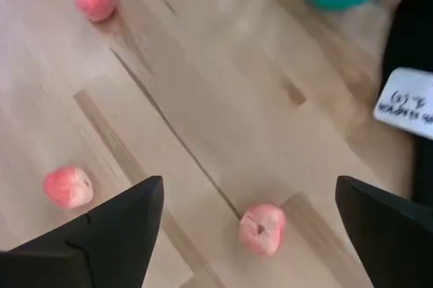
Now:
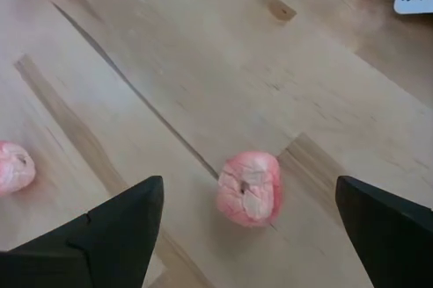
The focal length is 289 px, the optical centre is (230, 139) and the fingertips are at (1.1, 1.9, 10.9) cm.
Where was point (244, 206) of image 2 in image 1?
[260, 243]
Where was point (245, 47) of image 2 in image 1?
[265, 118]
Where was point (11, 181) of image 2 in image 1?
[79, 199]
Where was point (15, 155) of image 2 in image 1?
[82, 179]
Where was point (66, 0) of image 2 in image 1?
[122, 48]
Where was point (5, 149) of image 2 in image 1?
[76, 175]
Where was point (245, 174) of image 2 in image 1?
[262, 221]
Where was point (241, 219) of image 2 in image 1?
[257, 250]
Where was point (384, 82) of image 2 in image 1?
[360, 165]
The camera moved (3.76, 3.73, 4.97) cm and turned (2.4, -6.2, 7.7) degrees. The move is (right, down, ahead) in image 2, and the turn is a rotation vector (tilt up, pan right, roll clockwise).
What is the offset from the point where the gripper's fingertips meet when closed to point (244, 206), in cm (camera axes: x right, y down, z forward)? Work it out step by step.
Match in image 1: (260, 243)
Lens distortion: small
Without the rotation = (260, 243) rotated by (-2.4, 6.2, -7.7) degrees = (308, 252)
Parallax in x = 308 - 244 = 64 px
Pixels from centre = 308 - 230 = 78 px
Depth = (focal length * move right - pixels from centre * move ahead) / parallax = (289 * 3.76 - 78 * 4.97) / 64 = (1086.64 - 387.66) / 64 = 698.98 / 64 = 10.9 cm
Right of the camera = (x - centre x) * depth / focal length = (244 - 230) * 10.9 / 289 = 0.5 cm
Down from the camera = (y - centre y) * depth / focal length = (206 - 139) * 10.9 / 289 = 2.5 cm
From the fingertips = (right, down, depth) - fingertips = (0.5, 2.5, 10.9) - (1.1, 1.9, 10.9) = (-0.6, 0.6, 0.0) cm
If I closed now, would that point be between the fingertips? yes
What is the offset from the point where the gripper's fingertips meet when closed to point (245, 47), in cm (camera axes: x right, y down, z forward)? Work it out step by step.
Match in image 1: (265, 118)
Lens distortion: small
Without the rotation = (265, 118) rotated by (-2.4, 6.2, -7.7) degrees = (295, 123)
Parallax in y = 123 - 47 = 76 px
Pixels from centre = 123 - 139 = -16 px
Depth = (focal length * move down - pixels from centre * move ahead) / parallax = (289 * 3.73 - (-16) * 4.97) / 76 = (1077.97 - (-79.52)) / 76 = 1157.49 / 76 = 15.2 cm
Right of the camera = (x - centre x) * depth / focal length = (245 - 230) * 15.2 / 289 = 0.8 cm
Down from the camera = (y - centre y) * depth / focal length = (47 - 139) * 15.2 / 289 = -4.8 cm
From the fingertips = (right, down, depth) - fingertips = (0.8, -4.8, 15.2) - (1.1, 1.9, 10.9) = (-0.3, -6.7, 4.3) cm
If I closed now, would that point be between the fingertips? no
